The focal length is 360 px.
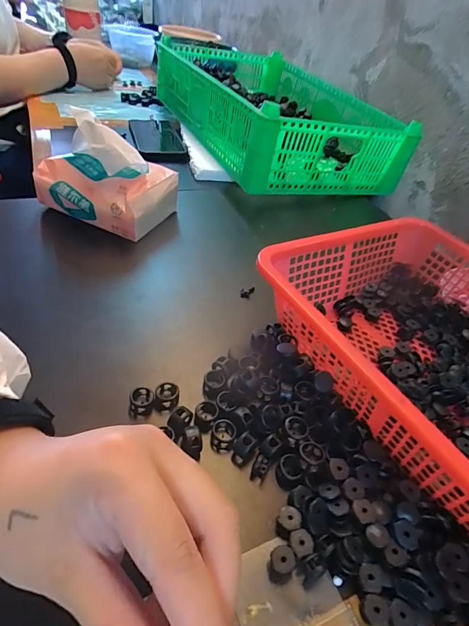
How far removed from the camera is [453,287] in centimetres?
36.9

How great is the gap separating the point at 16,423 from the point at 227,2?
1.37 meters

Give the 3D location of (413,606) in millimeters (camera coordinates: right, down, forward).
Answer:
(95, 155, 192)

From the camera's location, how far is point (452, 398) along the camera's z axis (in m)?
0.29

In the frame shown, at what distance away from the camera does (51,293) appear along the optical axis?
0.34 meters

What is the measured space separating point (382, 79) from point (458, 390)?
62.5 cm

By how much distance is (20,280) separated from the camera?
1.133 feet

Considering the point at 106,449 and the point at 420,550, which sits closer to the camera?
the point at 106,449

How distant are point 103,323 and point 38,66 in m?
0.65

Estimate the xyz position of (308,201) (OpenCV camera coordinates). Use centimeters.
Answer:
(11.4, -17.1, 55.8)

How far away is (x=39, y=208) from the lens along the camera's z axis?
0.43 meters

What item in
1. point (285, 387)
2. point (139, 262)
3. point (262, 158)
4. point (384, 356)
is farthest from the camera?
point (262, 158)

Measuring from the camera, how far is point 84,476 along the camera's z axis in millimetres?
134

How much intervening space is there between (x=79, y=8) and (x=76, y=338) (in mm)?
1006

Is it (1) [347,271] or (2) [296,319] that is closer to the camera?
(2) [296,319]

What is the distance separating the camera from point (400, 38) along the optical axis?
620 mm

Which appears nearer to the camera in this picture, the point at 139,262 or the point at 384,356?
the point at 384,356

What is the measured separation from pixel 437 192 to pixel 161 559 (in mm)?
665

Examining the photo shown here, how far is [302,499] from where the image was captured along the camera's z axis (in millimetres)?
220

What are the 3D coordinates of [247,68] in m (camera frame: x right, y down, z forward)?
(0.030, -0.557, 0.827)

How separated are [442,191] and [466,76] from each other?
160 mm

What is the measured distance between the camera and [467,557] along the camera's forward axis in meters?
0.20

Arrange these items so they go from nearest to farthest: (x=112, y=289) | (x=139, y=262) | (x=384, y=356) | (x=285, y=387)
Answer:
1. (x=285, y=387)
2. (x=384, y=356)
3. (x=112, y=289)
4. (x=139, y=262)
